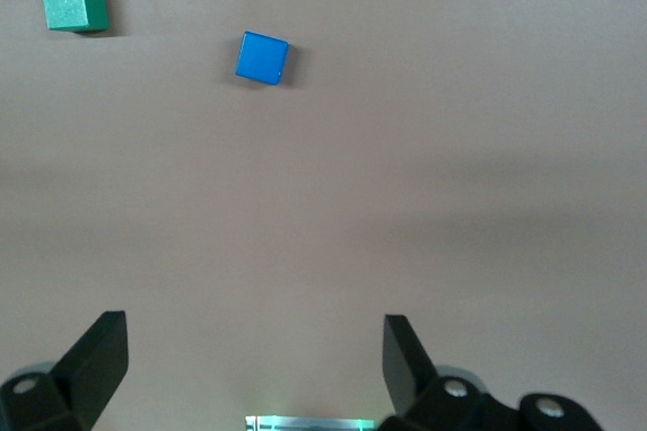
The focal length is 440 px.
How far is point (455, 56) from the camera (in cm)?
52.4
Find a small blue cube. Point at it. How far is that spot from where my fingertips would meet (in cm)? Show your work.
Where the fingertips would meet: at (259, 325), depth: about 16.4 cm
Small blue cube: at (261, 60), depth: about 48.8 cm
Ahead = object depth - fingertip depth = 48.8 - 16.4 = 32.4 cm
Right of the fingertips: about -2.0 cm
Down from the fingertips: about -17.8 cm
Total distance = sqrt(ahead^2 + right^2 + down^2) = sqrt(32.4^2 + (-2.0)^2 + (-17.8)^2) = 37.0 cm
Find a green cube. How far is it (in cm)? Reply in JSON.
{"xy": [76, 7], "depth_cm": 48.5}
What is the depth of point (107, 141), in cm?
57.1
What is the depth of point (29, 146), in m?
0.578
